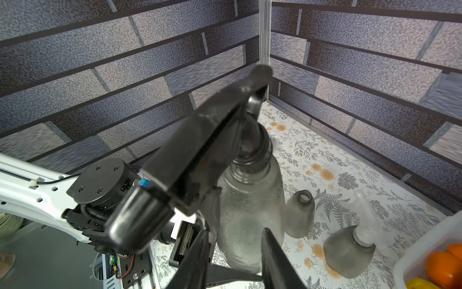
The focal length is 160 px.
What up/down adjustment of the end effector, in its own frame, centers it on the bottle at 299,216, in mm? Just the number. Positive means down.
213
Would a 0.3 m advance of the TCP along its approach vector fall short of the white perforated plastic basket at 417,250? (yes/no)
no
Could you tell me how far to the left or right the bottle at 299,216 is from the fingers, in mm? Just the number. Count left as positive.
-149
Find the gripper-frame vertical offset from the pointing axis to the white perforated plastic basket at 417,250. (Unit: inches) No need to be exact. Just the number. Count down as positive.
9
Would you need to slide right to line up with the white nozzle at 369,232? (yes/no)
yes
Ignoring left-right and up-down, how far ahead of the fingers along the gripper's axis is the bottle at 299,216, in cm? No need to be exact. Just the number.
20
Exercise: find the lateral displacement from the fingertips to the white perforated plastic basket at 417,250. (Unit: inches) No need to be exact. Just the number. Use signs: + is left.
-14
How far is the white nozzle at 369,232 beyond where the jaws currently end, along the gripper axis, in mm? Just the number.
124
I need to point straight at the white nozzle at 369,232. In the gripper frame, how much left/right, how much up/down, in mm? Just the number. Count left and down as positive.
-230, 157
